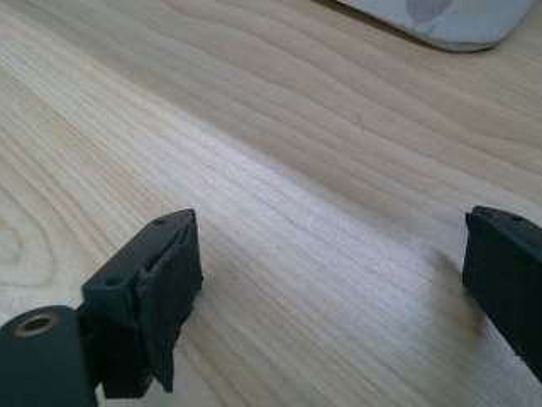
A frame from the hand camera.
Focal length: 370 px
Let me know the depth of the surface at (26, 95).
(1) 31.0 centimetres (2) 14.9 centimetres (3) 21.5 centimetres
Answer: 2
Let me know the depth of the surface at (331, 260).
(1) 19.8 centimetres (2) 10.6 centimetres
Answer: 2
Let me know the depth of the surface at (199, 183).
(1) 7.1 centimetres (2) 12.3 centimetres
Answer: 2
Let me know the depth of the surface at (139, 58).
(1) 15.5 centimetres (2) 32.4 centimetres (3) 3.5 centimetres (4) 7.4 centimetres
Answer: 1
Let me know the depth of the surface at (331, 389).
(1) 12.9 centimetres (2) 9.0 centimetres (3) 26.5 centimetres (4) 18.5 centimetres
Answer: 2
